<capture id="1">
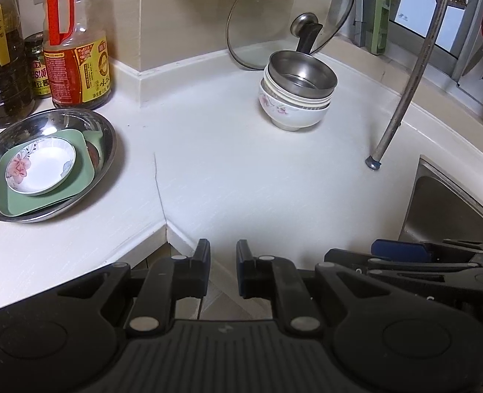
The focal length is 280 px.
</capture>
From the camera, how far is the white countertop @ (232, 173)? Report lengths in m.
About 0.362 meters.
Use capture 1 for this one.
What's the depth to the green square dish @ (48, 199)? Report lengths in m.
About 0.267 meters.
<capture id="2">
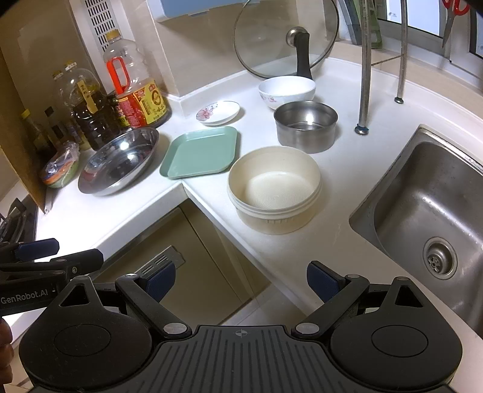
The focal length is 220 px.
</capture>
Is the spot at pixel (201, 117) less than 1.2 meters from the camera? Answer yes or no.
Yes.
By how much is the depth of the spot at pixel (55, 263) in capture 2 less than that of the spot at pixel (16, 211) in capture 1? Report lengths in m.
0.133 meters.
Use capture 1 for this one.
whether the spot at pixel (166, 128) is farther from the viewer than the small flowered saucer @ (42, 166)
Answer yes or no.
Yes.
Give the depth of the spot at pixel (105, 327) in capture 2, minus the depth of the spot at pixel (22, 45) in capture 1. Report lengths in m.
-0.247 meters.
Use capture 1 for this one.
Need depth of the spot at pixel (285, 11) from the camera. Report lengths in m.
About 0.582 meters.
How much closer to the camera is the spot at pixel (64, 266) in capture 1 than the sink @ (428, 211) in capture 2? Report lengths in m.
0.203 meters.
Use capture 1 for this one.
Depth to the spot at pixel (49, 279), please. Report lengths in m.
About 0.216 meters.
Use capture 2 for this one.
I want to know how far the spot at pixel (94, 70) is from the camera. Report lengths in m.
About 0.478 meters.
